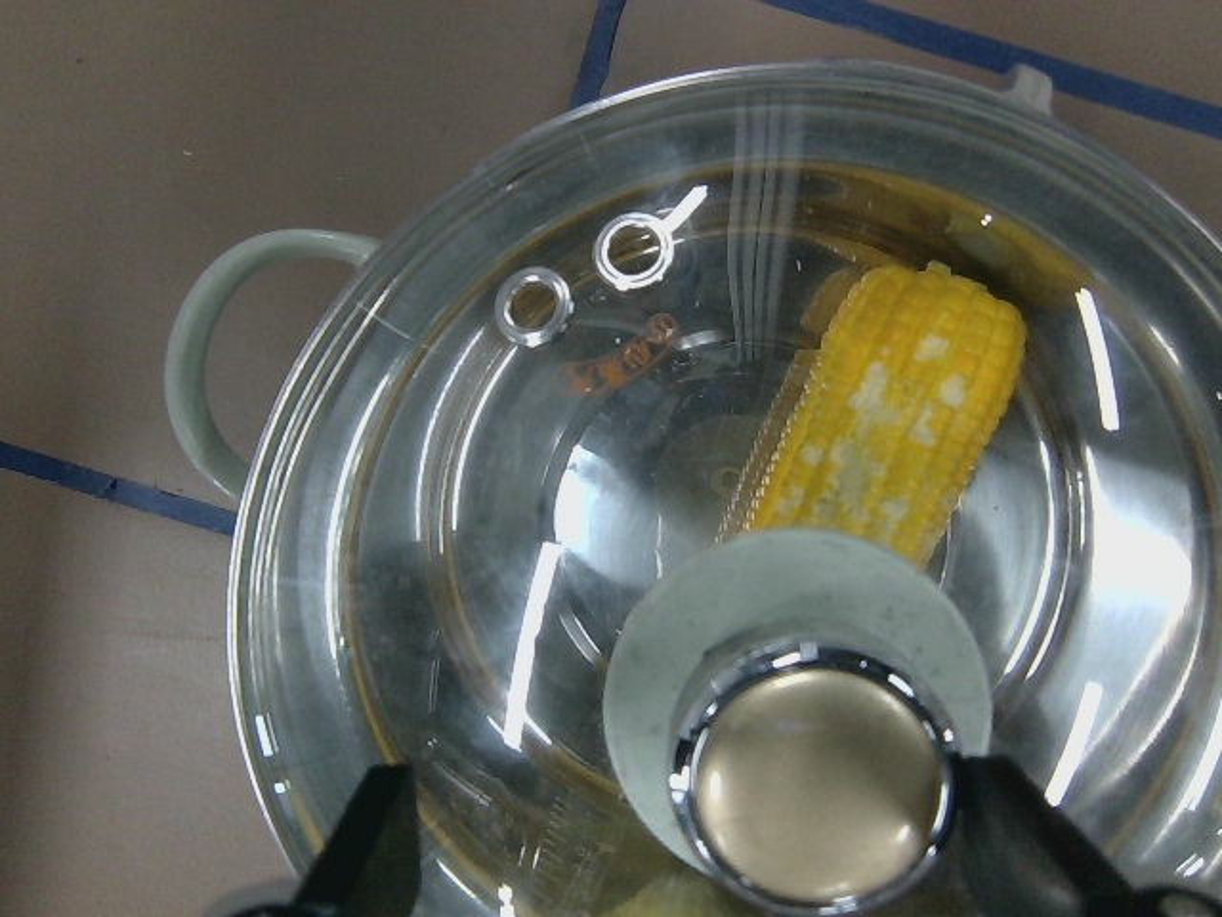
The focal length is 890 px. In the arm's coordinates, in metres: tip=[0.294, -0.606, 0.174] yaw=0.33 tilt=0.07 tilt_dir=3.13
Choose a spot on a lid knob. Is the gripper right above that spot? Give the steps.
Lid knob: at (816, 774)
Where the gripper would land: (680, 778)
Offset right in the picture ≈ 0.021 m
Offset up in the picture ≈ 0.011 m
Picture right, in the arm's axes = (cos(yaw), sin(yaw)) = (cos(0.33), sin(0.33)) = (0.946, 0.324)
Picture up, in the arm's axes = (-sin(yaw), cos(yaw)) = (-0.324, 0.946)
Move = offset right × picture right + offset up × picture up = 0.021 × (0.946, 0.324) + 0.011 × (-0.324, 0.946) = (0.016, 0.017) m
New position = tip + move = (0.294, -0.606) + (0.016, 0.017) = (0.310, -0.589) m
Length of the move = √(0.016² + 0.017²) = 0.023 m
Lined up (within 0.02 m)? 0.023 ≥ 0.02, so no
